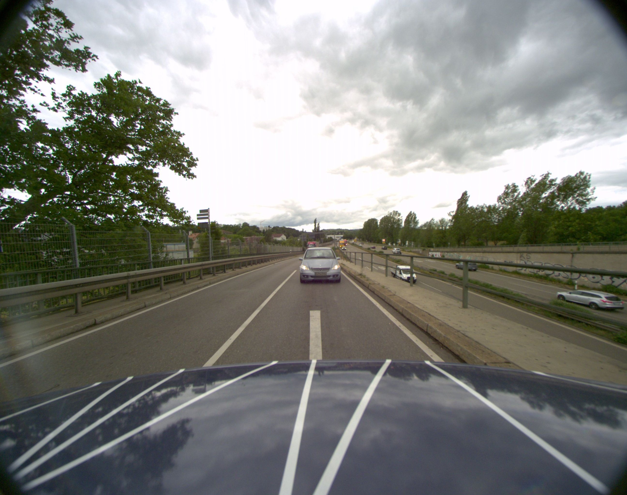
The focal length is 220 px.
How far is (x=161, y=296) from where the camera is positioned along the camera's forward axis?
7.32 metres

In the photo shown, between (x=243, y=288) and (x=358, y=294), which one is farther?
(x=243, y=288)

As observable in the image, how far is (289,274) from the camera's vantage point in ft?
45.3

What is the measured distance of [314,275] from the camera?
951 centimetres

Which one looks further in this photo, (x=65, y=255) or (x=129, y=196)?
(x=129, y=196)

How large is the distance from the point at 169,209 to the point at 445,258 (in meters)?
64.8

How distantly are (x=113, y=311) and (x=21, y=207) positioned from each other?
4.21m

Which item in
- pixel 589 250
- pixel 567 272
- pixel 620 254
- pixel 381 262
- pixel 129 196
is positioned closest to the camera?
pixel 129 196

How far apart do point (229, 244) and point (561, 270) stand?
143ft

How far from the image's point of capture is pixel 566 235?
38295 mm

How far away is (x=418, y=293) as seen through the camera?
6.71 meters

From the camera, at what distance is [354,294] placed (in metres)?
7.80

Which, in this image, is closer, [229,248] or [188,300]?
[188,300]

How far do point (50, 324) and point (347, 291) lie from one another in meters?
7.86

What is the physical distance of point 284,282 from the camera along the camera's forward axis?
34.3 ft

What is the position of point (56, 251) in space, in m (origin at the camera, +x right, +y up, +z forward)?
(-7.60, -0.06, 6.48)

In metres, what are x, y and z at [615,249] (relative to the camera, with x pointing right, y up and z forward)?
(41.16, 0.14, 30.19)

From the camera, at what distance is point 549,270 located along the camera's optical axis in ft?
107

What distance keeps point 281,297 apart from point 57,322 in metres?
5.25

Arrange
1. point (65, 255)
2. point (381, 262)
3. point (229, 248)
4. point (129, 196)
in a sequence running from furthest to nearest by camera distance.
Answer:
point (381, 262), point (229, 248), point (129, 196), point (65, 255)

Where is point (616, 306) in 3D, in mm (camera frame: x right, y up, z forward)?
(25588, -4804, 18690)

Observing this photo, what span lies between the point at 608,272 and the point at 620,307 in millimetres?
11902

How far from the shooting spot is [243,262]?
614 inches
